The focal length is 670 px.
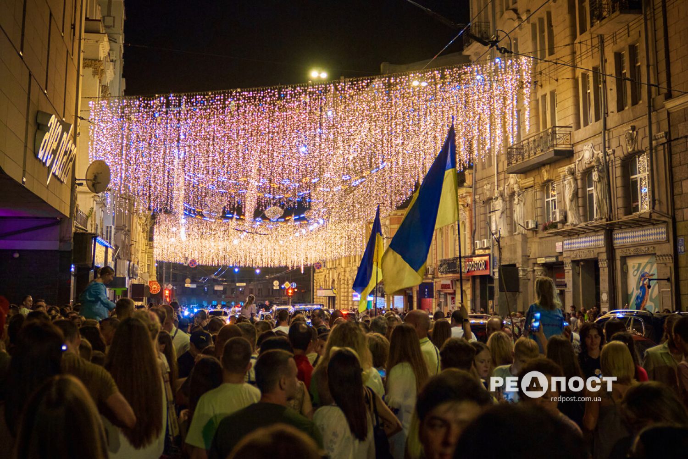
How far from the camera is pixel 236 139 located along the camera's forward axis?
27.1m

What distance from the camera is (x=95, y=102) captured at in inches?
1109

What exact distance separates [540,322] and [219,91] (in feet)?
49.4

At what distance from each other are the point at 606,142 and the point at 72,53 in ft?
67.6

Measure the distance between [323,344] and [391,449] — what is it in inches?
91.4

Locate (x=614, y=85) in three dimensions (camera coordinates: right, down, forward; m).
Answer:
(10.98, -5.85, 27.22)

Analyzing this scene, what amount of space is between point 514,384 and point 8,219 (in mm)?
20884

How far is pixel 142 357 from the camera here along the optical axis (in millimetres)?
4770

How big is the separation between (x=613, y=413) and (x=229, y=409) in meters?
3.02

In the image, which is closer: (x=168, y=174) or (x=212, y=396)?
(x=212, y=396)

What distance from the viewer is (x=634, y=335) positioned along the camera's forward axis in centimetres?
1351

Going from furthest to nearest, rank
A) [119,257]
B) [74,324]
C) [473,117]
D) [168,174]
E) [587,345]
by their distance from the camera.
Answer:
[119,257] > [168,174] > [473,117] > [587,345] > [74,324]

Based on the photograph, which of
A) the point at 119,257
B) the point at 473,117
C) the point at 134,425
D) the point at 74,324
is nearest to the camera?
the point at 134,425

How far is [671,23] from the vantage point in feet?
79.2

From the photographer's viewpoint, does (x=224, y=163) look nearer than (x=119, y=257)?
Yes

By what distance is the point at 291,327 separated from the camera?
278 inches

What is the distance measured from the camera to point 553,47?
31781mm

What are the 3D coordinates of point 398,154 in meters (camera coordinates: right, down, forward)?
(2.60, -3.58, 32.06)

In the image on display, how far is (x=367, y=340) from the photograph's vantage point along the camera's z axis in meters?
6.49

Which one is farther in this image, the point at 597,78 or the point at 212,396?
the point at 597,78

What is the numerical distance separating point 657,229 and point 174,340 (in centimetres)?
2105

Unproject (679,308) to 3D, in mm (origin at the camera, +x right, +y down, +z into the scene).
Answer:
(11697, 2754, 23391)

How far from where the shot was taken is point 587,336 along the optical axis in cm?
726
